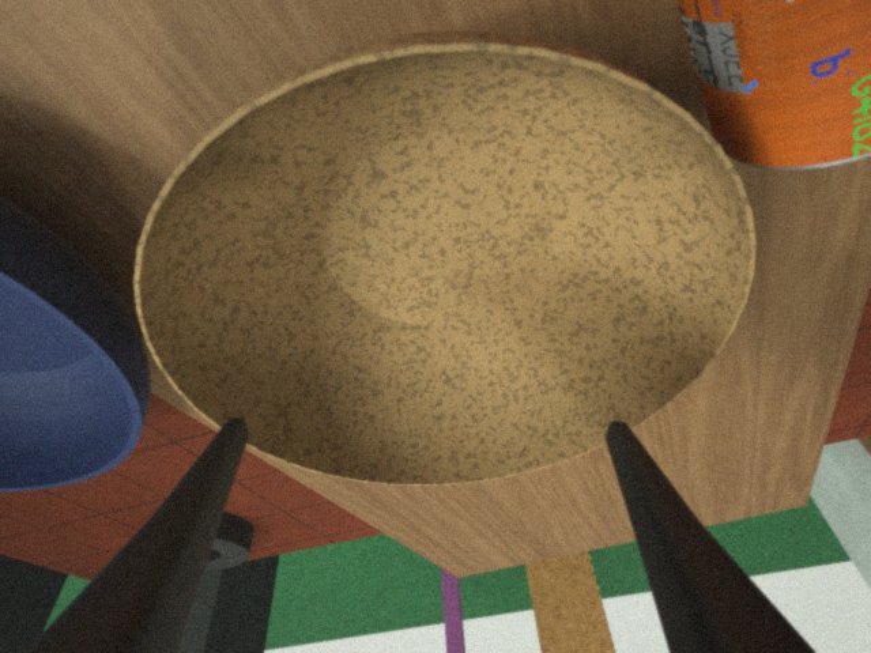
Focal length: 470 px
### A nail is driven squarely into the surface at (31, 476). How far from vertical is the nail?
87°

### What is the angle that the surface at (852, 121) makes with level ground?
25°

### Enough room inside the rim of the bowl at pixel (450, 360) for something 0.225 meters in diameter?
no

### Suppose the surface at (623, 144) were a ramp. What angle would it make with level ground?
49°

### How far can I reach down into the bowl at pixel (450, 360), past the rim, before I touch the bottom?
0.055 meters

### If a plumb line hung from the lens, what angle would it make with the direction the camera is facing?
46°

